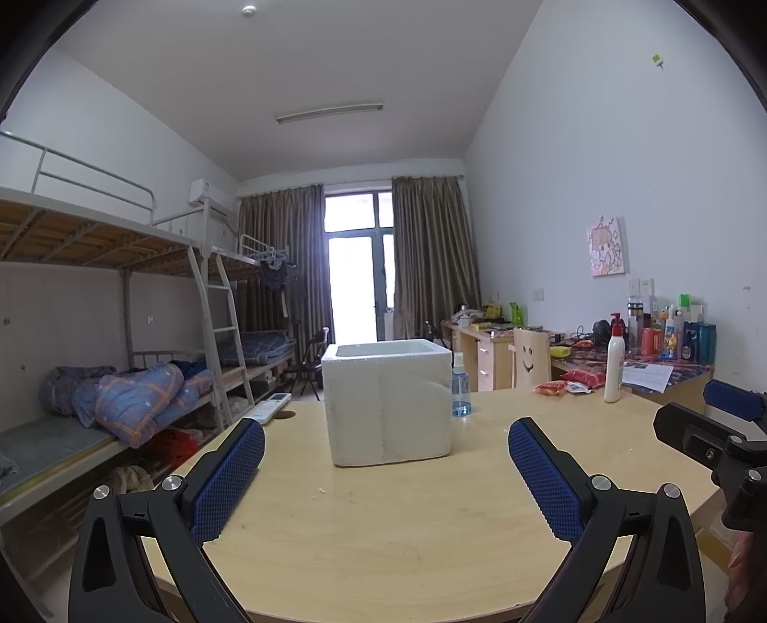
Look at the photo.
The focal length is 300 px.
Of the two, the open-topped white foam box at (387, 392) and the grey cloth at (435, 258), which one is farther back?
the grey cloth

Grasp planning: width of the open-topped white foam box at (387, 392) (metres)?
0.173 m

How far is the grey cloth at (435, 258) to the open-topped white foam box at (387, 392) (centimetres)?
361.0 cm

